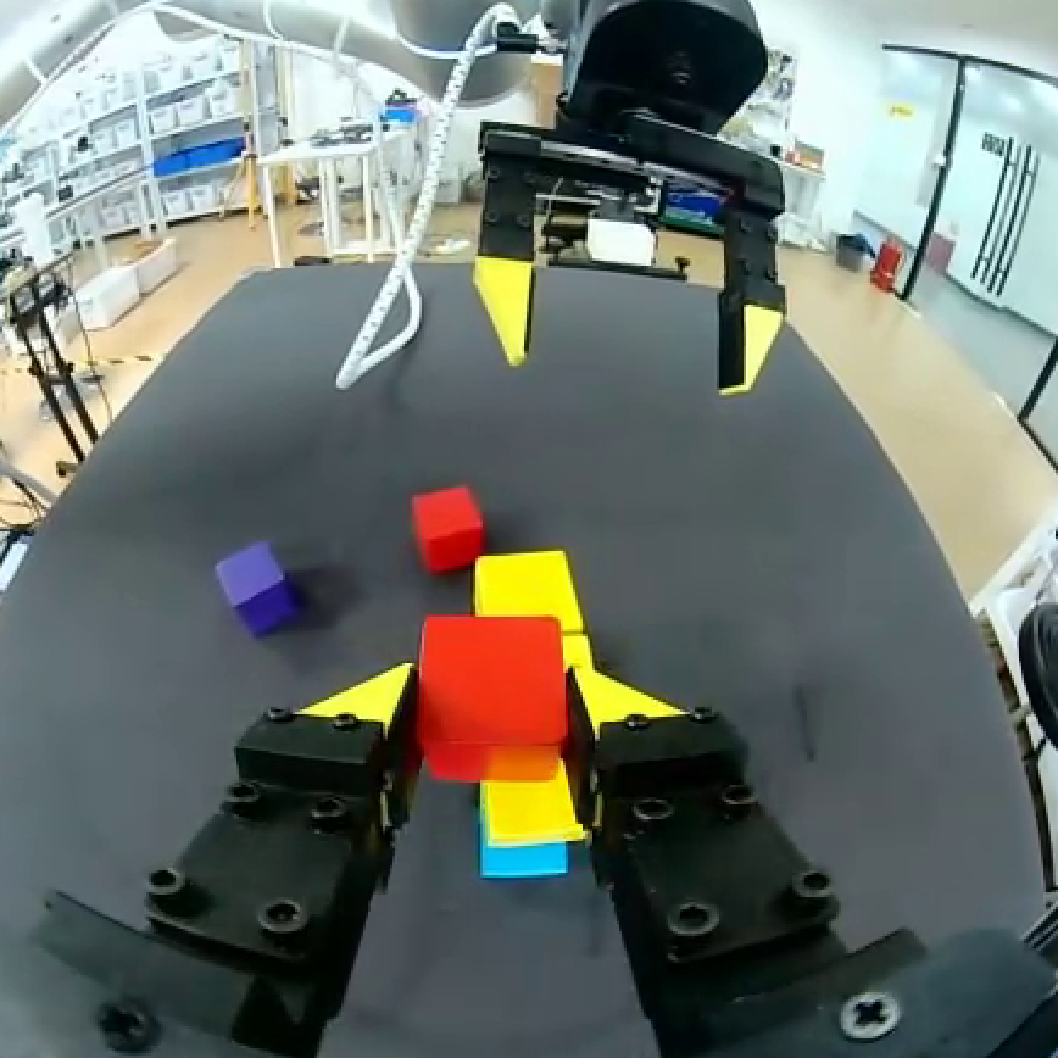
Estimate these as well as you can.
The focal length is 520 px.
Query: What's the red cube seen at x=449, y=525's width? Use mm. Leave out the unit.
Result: 34
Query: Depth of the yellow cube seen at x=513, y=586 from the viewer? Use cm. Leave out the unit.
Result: 16.2
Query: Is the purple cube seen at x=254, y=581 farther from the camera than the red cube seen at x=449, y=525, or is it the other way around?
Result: red cube
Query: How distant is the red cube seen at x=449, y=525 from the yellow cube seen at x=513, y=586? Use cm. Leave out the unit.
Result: 10.0
